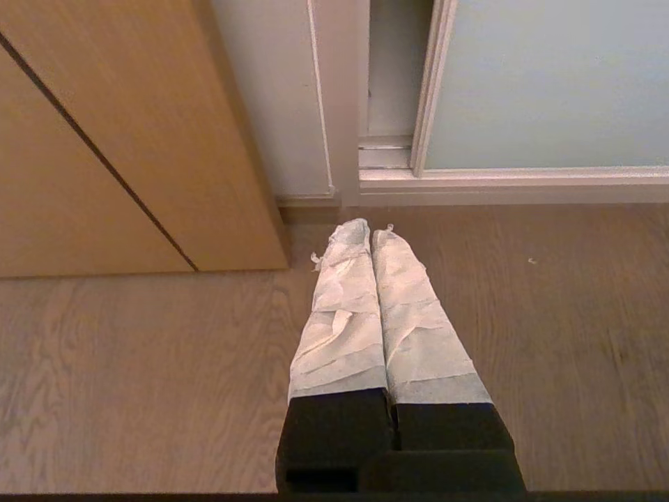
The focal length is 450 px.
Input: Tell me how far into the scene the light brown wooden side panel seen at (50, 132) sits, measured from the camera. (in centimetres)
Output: ~45.3 centimetres
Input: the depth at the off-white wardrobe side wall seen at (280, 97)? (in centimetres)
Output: ~58.5 centimetres
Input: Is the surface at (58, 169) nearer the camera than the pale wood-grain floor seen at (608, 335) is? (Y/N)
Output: Y
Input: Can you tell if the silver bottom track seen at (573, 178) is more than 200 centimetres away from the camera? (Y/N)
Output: N
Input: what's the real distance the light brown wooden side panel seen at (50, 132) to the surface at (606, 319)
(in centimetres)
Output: ~79.9 centimetres
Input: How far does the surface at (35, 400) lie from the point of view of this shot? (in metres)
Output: ~0.722 metres
